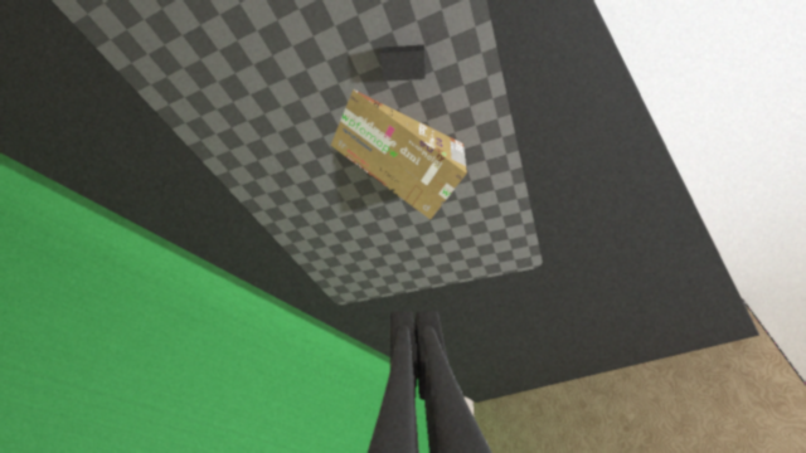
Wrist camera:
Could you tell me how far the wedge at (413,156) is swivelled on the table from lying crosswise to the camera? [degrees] 26
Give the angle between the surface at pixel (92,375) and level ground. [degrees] 90
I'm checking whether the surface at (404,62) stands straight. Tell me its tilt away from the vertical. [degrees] 90
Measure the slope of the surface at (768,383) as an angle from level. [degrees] 90
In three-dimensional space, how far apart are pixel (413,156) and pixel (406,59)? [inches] 4
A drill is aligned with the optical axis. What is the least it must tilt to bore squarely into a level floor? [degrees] 45
